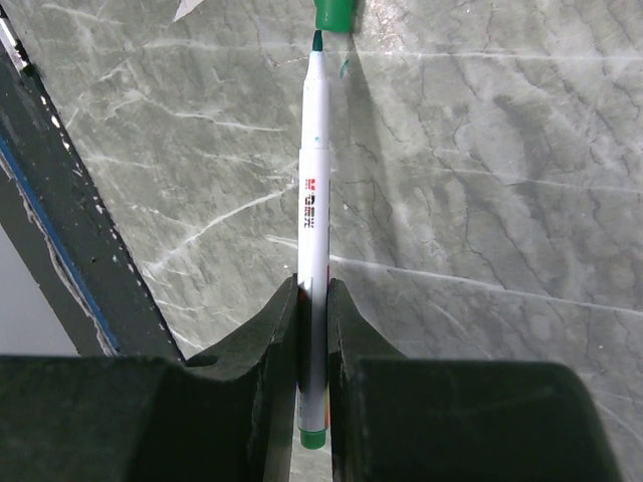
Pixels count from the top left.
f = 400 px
The spot at pixel (474, 243) is at a depth of 0.14 metres.
As far as I can tell, the spot at pixel (618, 29) is 0.10 metres from the camera.
The camera is separated from the spot at pixel (275, 76) by 0.15 metres.
Seen from the camera, the spot at pixel (15, 203) lies at a depth of 0.26 metres.
